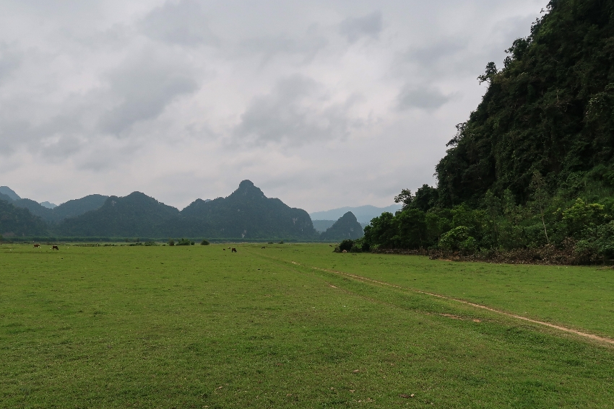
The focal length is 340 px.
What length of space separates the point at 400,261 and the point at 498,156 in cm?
2937

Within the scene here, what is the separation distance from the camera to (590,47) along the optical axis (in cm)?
4418

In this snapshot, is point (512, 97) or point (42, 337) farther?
point (512, 97)

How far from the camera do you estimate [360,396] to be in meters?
5.60

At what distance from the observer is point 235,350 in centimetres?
773

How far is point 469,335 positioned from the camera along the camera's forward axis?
29.8 ft

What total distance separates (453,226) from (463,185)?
69.8 ft

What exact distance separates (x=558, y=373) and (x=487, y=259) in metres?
30.4

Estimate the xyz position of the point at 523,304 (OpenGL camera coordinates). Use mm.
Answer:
(8068, -3749, -12623)

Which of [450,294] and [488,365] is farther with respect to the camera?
[450,294]

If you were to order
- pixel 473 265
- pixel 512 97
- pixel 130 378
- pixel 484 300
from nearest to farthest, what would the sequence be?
pixel 130 378
pixel 484 300
pixel 473 265
pixel 512 97

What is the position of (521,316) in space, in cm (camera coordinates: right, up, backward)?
(693, -362, -1092)

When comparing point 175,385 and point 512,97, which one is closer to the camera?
point 175,385

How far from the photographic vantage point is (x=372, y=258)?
4167cm

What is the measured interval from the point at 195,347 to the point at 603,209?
35226 millimetres

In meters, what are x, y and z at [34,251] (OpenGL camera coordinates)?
(-39.56, -6.82, -48.93)

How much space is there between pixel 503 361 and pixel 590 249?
25693mm

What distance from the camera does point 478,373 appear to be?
6.54 m

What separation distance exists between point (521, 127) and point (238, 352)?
56.9 m

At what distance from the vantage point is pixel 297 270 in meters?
28.1

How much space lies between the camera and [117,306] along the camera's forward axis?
12.5 meters

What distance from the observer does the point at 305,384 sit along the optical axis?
603 cm

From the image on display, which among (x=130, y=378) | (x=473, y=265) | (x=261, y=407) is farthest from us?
(x=473, y=265)
